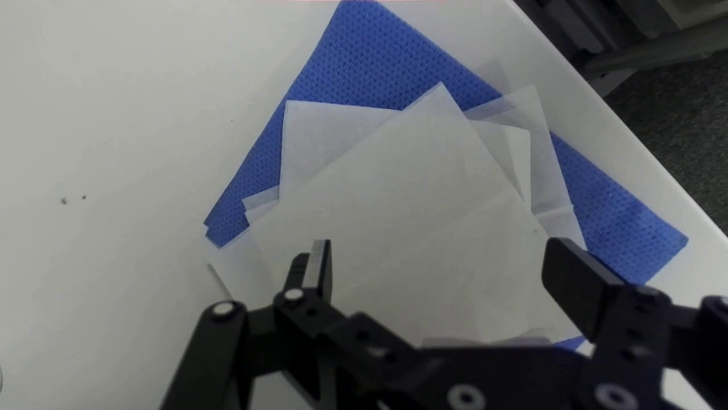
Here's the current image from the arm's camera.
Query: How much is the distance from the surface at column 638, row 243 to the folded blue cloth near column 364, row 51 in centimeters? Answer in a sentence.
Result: It comes to 20.1 cm.
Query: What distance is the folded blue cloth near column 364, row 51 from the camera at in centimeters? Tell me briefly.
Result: Maybe 23.5 cm.
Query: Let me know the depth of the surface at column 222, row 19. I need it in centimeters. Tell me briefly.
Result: Approximately 25.1 cm.
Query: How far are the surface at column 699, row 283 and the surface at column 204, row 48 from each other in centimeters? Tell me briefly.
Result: roughly 34.6 cm
